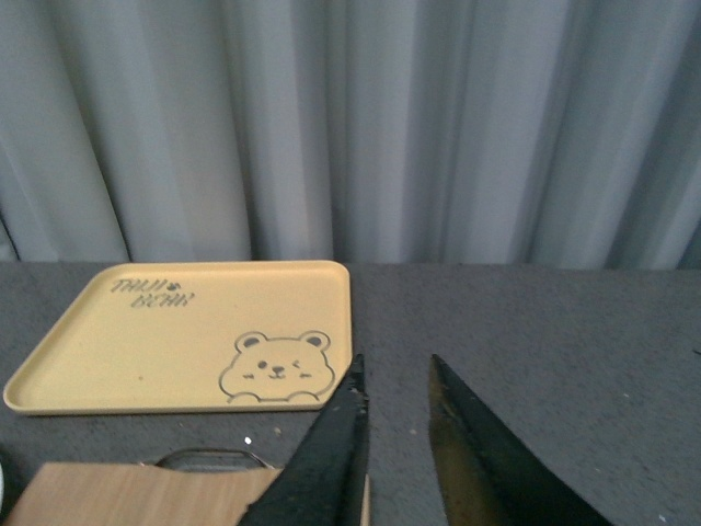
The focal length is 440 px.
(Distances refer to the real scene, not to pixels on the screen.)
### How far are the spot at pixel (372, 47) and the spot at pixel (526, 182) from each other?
approximately 238 mm

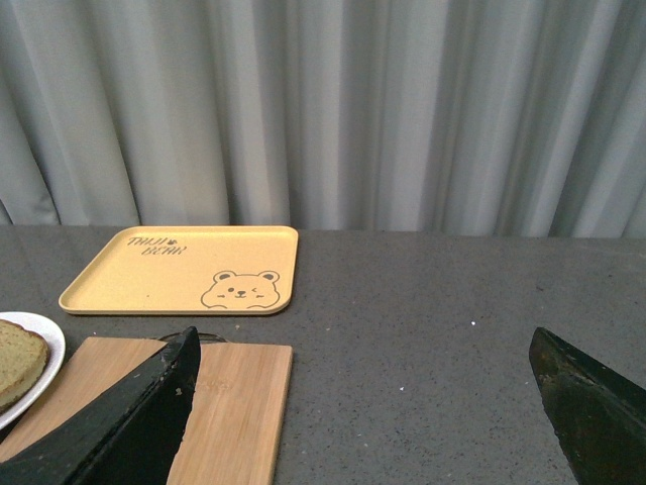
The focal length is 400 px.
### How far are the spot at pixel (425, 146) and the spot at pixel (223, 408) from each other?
approximately 491 mm

